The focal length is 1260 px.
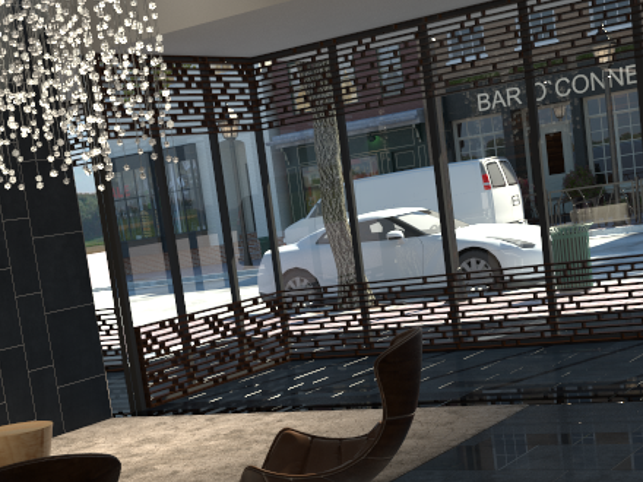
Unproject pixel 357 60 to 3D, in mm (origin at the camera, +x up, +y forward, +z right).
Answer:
(1529, 11324, 288)

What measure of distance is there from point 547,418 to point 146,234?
13.5 feet

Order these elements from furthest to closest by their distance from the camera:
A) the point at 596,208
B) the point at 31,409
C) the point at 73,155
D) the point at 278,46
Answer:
the point at 278,46
the point at 596,208
the point at 73,155
the point at 31,409

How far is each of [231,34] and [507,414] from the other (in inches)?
157

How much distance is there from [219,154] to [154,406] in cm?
247

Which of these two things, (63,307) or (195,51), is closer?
(63,307)

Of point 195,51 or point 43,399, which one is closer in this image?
point 43,399

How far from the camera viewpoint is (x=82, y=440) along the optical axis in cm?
880

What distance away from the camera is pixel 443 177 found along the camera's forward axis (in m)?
11.0

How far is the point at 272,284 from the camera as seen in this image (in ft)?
39.0

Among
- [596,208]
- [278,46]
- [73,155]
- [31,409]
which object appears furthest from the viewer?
[278,46]

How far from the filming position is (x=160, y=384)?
33.7 ft

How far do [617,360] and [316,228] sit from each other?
10.9 ft

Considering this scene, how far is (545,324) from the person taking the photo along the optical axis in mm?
10593

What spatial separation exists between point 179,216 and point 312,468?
5.91 meters

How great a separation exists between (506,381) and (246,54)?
4.14 m

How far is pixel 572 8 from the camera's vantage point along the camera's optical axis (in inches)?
405

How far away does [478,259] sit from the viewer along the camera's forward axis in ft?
35.8

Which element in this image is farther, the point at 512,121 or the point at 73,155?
the point at 512,121

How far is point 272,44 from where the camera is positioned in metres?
11.1

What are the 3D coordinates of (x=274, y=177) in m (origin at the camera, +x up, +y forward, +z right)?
(0.57, 11.85, -0.45)

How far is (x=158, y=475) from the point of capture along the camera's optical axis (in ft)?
23.6

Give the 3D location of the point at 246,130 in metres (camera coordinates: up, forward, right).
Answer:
(0.97, 11.56, -0.69)
